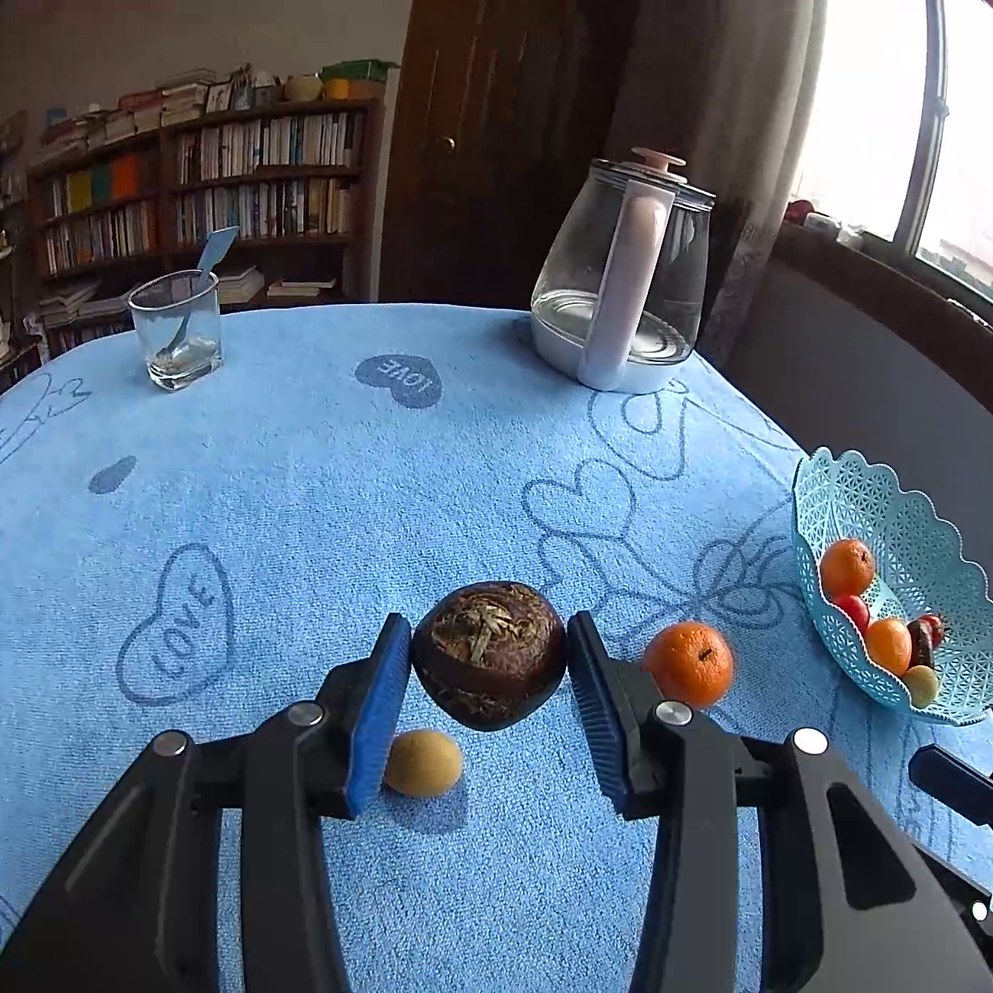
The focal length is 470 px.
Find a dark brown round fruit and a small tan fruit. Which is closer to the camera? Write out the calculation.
Dark brown round fruit: pixel (491, 646), depth ≈ 11.0 cm
Small tan fruit: pixel (423, 760), depth ≈ 13.5 cm
Comparison: 11.0 < 13.5
Answer: dark brown round fruit
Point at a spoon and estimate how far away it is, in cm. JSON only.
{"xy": [219, 243], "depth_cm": 23.0}
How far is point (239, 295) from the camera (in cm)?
150.1
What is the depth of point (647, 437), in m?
0.322
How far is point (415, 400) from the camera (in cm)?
31.4
